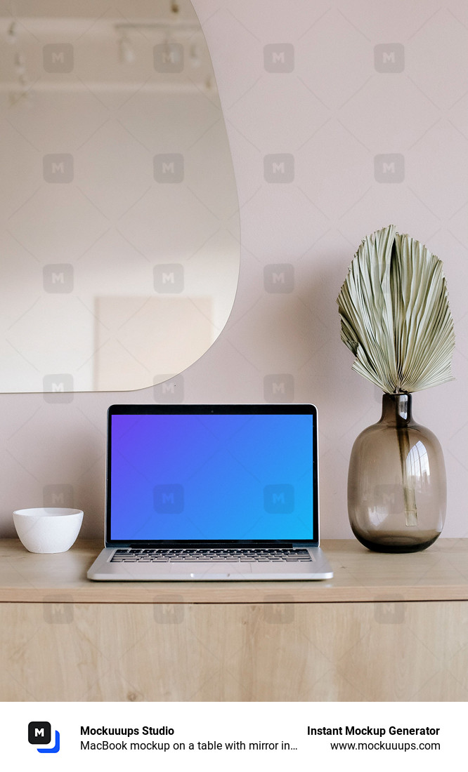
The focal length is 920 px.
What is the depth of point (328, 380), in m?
1.47
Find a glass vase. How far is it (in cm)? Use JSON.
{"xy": [396, 481], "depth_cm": 132.6}
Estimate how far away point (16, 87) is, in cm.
148.5
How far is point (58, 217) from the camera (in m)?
1.48
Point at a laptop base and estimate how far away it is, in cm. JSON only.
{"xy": [209, 570], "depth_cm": 121.2}
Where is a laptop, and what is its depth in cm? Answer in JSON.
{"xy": [213, 495], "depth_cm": 136.0}
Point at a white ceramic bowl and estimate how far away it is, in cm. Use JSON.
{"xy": [48, 528], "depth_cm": 133.1}
